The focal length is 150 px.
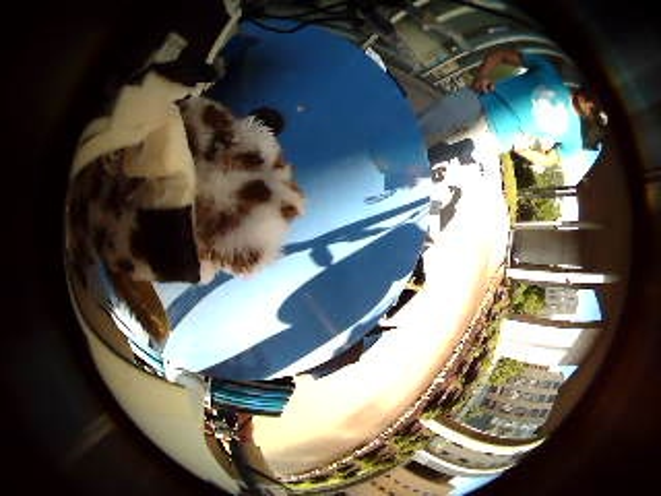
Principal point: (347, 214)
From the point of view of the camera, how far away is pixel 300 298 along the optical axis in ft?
0.926

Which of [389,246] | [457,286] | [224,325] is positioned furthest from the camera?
[457,286]

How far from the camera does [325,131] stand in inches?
11.94

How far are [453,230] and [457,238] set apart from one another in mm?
236

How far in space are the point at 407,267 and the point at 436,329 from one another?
259.3cm

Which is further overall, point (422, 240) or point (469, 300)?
point (469, 300)

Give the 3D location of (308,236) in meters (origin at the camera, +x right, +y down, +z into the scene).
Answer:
(-0.067, 0.015, 0.291)

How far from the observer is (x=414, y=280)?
3.911 feet

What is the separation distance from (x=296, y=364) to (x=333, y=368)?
0.528 metres

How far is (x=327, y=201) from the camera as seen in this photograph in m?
0.309

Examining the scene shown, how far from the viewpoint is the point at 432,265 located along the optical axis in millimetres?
1850

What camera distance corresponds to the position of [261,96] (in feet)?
0.754

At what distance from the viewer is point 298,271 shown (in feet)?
0.922

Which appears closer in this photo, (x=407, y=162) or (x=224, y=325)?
(x=224, y=325)

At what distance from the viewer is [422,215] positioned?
0.476 metres

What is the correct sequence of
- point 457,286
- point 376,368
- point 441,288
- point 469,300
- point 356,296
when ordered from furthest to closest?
1. point 469,300
2. point 457,286
3. point 441,288
4. point 376,368
5. point 356,296

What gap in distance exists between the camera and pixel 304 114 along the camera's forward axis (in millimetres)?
279

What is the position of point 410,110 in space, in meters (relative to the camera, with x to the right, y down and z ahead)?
(0.246, -0.441, 0.461)

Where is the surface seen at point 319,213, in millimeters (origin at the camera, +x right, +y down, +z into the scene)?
(-49, -29, 301)

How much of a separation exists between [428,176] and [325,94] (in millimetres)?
426

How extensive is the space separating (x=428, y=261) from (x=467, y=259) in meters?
1.632

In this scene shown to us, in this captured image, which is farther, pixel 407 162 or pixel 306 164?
pixel 407 162

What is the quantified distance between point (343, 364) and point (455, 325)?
3.246 metres
